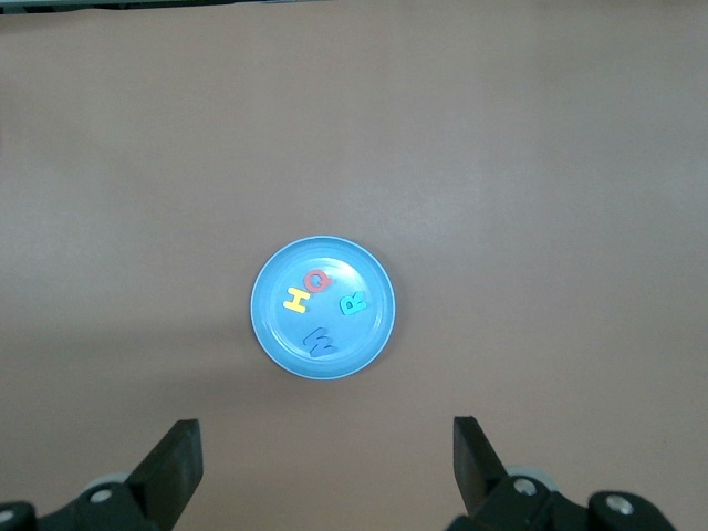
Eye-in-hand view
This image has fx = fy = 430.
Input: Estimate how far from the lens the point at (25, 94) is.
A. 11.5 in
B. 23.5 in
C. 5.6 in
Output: B
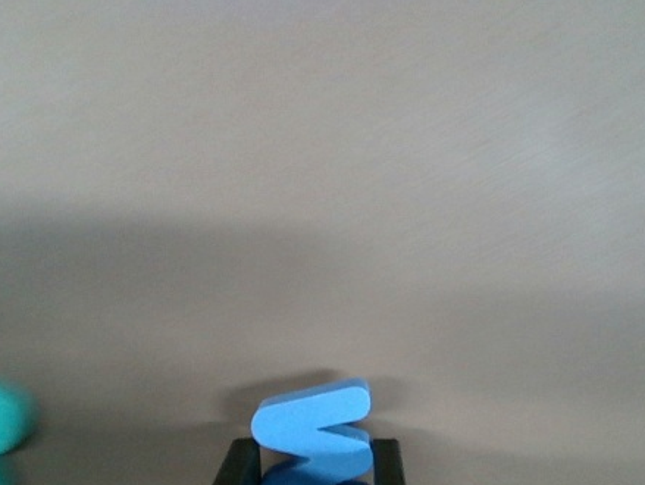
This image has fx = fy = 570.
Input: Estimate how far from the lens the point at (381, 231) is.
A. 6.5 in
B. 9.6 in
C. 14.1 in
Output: A
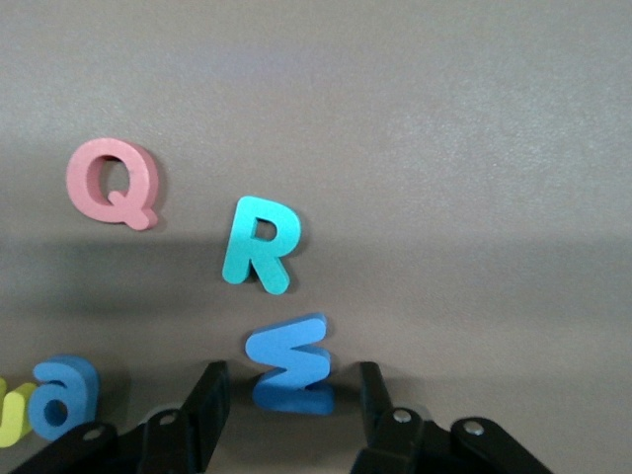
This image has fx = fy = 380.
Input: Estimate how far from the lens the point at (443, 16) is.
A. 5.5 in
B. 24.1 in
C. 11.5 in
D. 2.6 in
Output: A
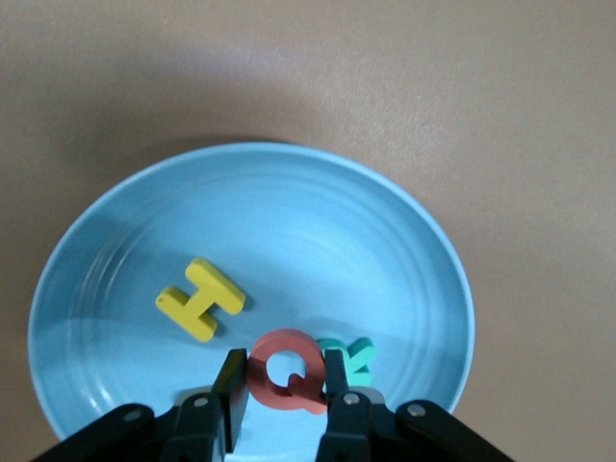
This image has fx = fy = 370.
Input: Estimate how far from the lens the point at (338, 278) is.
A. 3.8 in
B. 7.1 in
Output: B
